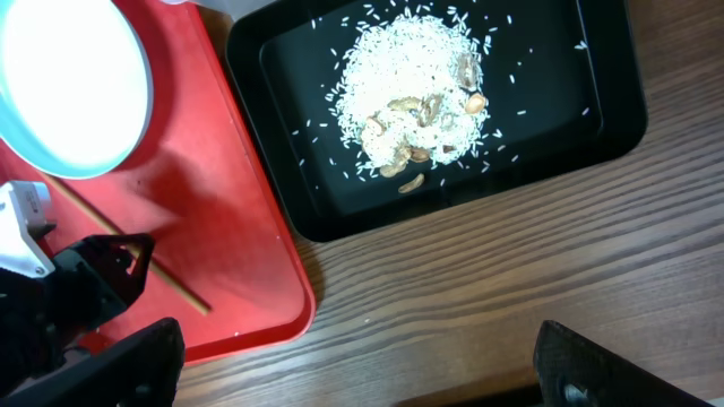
Q1. How deep is the black tray seen at column 571, row 79 relative to the fingertips, in the gripper's pointing direction? [cm] Tell me briefly.
A1. About 22.3 centimeters.

Q2. Left or right: which way must the jaws travel to line up with the black tray seen at column 571, row 79? Answer in a sentence.
A2. Pretty sure it's right.

Q3. need to line the fingers up with the red tray seen at column 187, row 192, which way, left or right? Tell me briefly.
A3. left

Q4. In the wrist image, what vertical offset does the black tray seen at column 571, row 79 have from the end effector's pointing axis? [cm] Tell me briefly.
A4. Just 4.1 centimeters up.

Q5. Let me know the depth of the red tray seen at column 187, row 192. [cm] Tell me briefly.
A5. Roughly 36.0 centimeters from the viewpoint.

